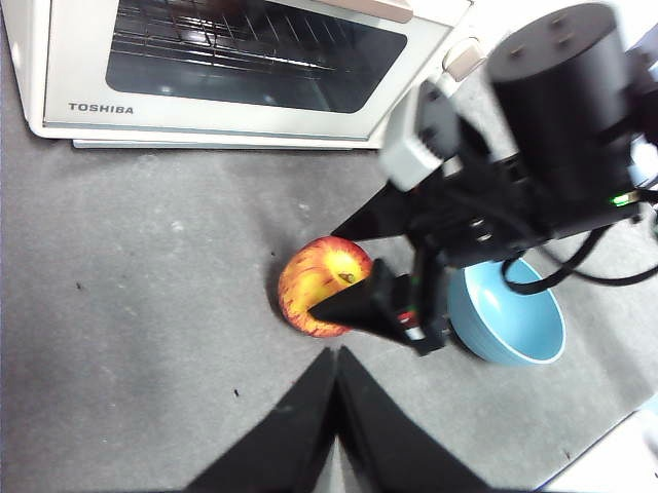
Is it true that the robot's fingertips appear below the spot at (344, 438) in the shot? No.
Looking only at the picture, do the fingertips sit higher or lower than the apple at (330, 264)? In the picture, the fingertips appear lower than the apple at (330, 264).
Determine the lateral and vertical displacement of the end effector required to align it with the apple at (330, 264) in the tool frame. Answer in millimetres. Aligning the claw with the apple at (330, 264) in the tool frame takes 5 mm to the left and 59 mm down.
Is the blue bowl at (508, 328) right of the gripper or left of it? From what I can see, right.
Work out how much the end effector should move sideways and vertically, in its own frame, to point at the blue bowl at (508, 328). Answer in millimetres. Go 174 mm to the right and 174 mm down.
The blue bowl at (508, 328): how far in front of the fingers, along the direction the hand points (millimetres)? Close to 313 mm.
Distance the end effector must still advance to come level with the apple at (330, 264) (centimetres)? Close to 20.7 cm.
